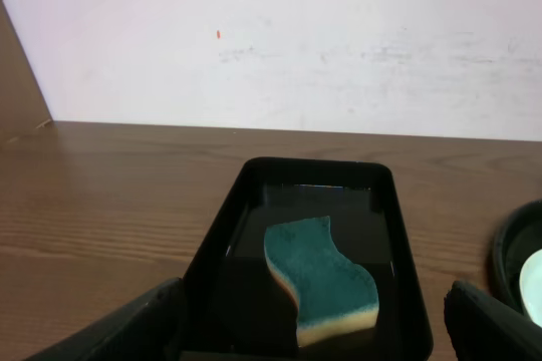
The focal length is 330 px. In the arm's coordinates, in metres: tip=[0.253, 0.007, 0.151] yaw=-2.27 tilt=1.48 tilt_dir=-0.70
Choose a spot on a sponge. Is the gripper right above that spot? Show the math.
Sponge: at (320, 281)
Going straight down, the gripper lands: below the picture
Error right in the picture ≈ 0.007 m
Error up in the picture ≈ 0.124 m
Picture right, in the arm's axes = (cos(yaw), sin(yaw)) = (cos(-2.27), sin(-2.27)) = (-0.644, -0.765)
Picture up, in the arm's axes = (-sin(yaw), cos(yaw)) = (0.765, -0.644)
Move = error right * picture right + error up * picture up = 0.007 * (-0.644, -0.765) + 0.124 * (0.765, -0.644) = (0.090, -0.085) m
Target = tip + move = (0.253, 0.007) + (0.090, -0.085) = (0.343, -0.078) m
Distance to move = sqrt(0.090^2 + (-0.085)^2) = 0.124 m
Lined up (within 0.02 m)? 0.124 >= 0.02, so no
